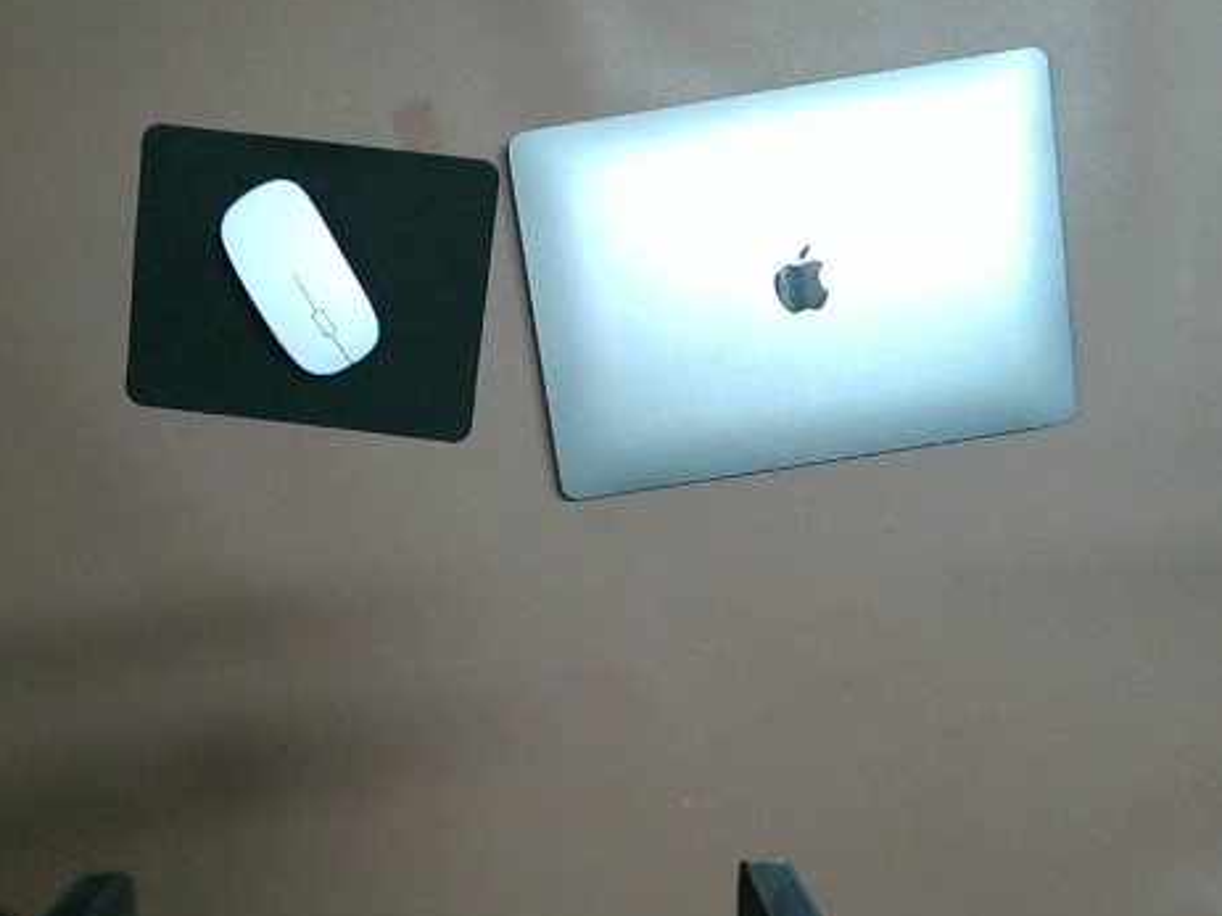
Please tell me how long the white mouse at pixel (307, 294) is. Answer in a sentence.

The actual length of the white mouse at pixel (307, 294) is close to 113 mm.

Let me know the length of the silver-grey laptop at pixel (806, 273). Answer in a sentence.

The object referred to as the silver-grey laptop at pixel (806, 273) is roughly 302 mm long.

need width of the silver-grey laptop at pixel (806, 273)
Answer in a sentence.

Width-wise, the silver-grey laptop at pixel (806, 273) comes in at 211 mm.

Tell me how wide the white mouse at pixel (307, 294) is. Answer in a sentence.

To grasp the white mouse at pixel (307, 294), the gripper must open about 57 mm.

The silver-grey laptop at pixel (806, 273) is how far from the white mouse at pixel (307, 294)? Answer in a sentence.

From the white mouse at pixel (307, 294) to the silver-grey laptop at pixel (806, 273) it is 284 mm.

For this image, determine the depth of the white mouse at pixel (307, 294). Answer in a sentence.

From where the picture was taken, the white mouse at pixel (307, 294) is about 578 mm away.

